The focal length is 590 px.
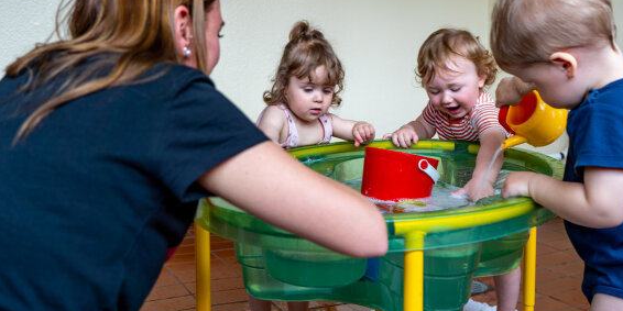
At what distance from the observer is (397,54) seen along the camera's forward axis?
3.94 metres

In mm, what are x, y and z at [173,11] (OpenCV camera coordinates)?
(-185, -193, 794)

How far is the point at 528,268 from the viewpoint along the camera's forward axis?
1.71 meters

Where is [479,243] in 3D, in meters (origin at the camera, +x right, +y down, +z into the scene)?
(0.32, 0.17, 1.14)

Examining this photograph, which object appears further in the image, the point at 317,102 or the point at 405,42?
the point at 405,42

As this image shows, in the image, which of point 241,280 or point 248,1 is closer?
point 241,280

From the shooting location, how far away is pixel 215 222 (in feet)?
3.21

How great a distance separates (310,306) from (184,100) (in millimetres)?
1702

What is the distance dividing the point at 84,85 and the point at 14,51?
113 inches

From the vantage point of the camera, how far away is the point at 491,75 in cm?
174

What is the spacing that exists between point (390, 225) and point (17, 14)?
9.82 ft

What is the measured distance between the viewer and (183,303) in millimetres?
2247

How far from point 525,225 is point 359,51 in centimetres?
298

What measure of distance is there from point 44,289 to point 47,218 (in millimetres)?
84

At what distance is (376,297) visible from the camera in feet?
3.90

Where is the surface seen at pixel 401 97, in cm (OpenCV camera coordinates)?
(61, -40, 402)

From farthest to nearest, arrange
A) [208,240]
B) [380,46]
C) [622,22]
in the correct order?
[380,46] → [622,22] → [208,240]

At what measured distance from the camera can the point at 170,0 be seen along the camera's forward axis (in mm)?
793

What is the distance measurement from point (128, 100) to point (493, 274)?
105 cm

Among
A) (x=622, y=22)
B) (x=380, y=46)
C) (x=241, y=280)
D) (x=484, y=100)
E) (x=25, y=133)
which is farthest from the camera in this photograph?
(x=380, y=46)

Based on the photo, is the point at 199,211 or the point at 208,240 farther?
the point at 208,240

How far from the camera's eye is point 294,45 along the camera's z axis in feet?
6.20

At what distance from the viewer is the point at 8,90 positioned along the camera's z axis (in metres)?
0.77
